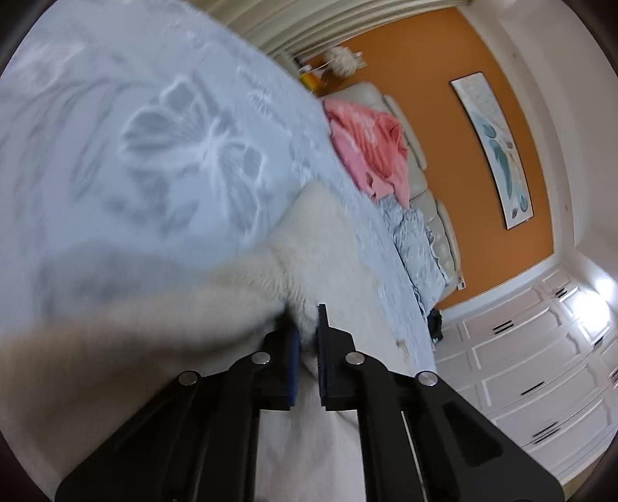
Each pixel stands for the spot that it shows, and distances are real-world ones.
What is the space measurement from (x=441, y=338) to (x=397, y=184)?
1.69 meters

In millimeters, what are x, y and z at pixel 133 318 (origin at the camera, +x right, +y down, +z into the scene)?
(-66, 26, 70)

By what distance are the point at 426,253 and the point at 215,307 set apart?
1551 mm

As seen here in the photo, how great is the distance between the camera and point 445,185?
5.602 ft

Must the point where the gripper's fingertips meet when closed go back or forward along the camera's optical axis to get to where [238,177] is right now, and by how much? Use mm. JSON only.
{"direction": "forward", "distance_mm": 47}

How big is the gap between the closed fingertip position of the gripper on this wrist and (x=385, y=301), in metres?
0.39

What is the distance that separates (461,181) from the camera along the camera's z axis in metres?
1.66

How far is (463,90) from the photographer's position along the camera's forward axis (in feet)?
4.48

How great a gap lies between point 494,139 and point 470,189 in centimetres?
55.1

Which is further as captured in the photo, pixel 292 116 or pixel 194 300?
pixel 292 116

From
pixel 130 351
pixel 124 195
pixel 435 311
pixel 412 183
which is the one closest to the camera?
pixel 130 351

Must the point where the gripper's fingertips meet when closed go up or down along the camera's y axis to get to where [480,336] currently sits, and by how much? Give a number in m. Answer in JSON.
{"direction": "down", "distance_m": 0.784}

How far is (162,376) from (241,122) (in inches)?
9.41

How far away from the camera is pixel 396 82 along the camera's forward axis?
4.965ft

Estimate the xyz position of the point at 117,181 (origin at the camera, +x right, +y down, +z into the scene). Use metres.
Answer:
(-0.091, -0.033, 0.083)

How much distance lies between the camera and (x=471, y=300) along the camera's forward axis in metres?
2.03

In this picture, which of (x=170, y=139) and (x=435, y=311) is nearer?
(x=170, y=139)

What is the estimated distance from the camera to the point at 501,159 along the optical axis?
147.8 centimetres

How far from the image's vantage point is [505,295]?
189.3cm

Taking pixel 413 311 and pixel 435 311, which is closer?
pixel 413 311

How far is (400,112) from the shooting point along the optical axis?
1494 millimetres

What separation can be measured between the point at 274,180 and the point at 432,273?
58.95 inches

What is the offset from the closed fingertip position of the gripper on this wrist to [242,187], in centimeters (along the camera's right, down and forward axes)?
(-5.1, -8.5, 4.9)

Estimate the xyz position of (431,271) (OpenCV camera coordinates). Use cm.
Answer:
(81.8, 13.4, 142.6)

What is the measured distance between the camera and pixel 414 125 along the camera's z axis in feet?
5.25

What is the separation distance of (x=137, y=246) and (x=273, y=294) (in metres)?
0.07

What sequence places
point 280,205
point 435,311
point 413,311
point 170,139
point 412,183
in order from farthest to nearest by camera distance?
point 435,311
point 412,183
point 413,311
point 280,205
point 170,139
